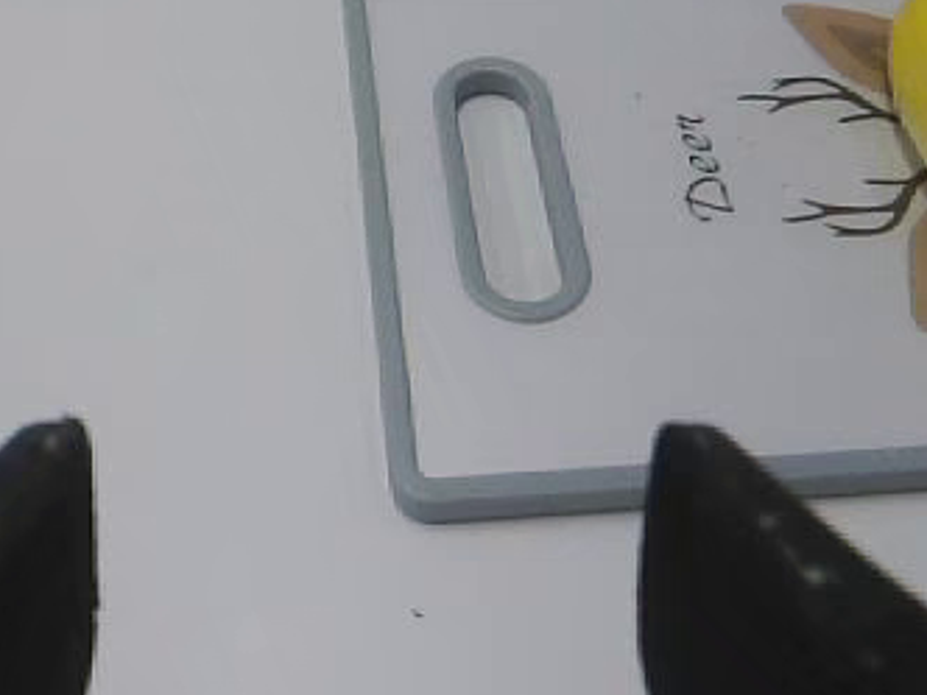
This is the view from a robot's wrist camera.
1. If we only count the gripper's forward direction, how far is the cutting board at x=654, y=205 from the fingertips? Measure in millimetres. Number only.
310
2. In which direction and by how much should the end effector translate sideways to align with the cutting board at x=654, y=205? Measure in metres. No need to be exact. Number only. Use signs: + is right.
0.10
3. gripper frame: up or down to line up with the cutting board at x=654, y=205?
down
